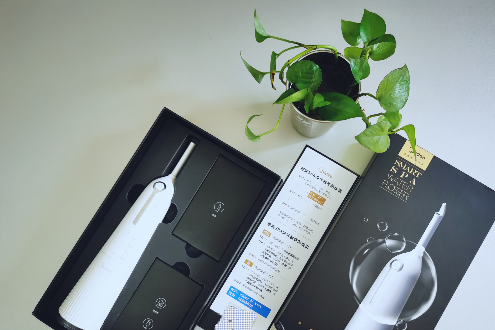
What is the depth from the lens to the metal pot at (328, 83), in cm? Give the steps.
Opposite edges: (332, 53), (308, 137)
True size parallel to the image plane ≈ 11.4 cm
Size in the image = √((332 - 308)² + (137 - 53)²) = 87 px
Focal length ≈ 430 px
Depth = focal length × true size / size in the image = 430 × 11.4 / 87 = 56.3 cm
